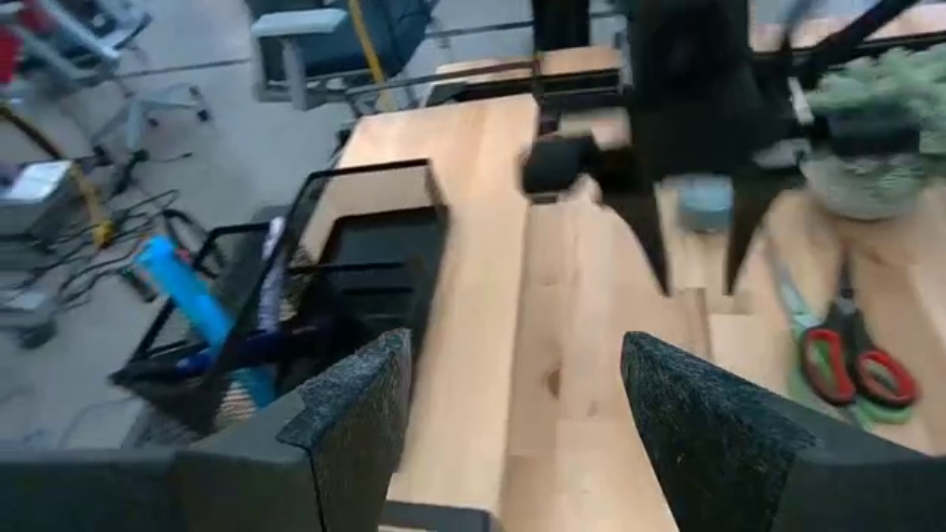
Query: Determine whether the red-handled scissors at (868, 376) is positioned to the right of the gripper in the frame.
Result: yes
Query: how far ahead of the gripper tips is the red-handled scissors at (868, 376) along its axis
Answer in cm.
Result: approx. 22.4 cm
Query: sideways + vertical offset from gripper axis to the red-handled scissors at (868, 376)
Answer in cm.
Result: right: 29.5 cm and down: 14.8 cm
